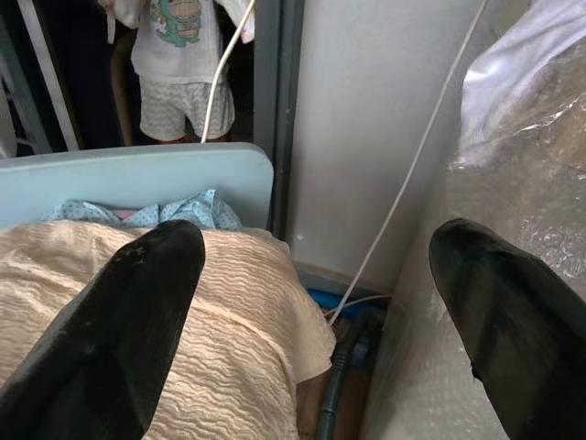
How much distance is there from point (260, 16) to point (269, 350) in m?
0.626

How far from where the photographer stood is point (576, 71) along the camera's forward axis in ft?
0.628

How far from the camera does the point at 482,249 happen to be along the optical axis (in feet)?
0.264

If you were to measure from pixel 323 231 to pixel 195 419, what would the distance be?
0.753 m

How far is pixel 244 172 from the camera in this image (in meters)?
0.451

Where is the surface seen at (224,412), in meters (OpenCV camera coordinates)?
(-0.043, 0.119, 0.227)

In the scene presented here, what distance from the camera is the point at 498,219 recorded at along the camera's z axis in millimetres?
242

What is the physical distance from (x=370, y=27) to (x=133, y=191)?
0.543 meters

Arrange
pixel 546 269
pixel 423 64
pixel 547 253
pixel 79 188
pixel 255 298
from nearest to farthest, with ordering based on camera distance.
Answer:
pixel 546 269
pixel 547 253
pixel 255 298
pixel 79 188
pixel 423 64

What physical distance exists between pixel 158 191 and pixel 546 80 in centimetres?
37.6

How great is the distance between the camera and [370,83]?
2.473 ft

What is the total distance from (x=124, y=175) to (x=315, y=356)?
0.932ft

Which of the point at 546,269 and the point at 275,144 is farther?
the point at 275,144

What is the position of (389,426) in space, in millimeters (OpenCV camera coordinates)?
(109, 239, 423)

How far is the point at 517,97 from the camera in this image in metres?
0.234

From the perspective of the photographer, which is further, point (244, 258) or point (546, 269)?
point (244, 258)

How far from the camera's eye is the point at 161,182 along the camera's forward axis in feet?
1.395

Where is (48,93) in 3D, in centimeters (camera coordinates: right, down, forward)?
(-67.5, -34.8, 100.1)

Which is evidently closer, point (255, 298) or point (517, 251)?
point (517, 251)

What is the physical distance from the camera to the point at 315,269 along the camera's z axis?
3.362 feet

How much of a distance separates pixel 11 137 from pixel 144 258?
4.042 feet

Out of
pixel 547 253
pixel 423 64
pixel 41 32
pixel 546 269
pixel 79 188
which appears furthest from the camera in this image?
pixel 41 32

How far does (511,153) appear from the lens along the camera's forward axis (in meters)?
0.223
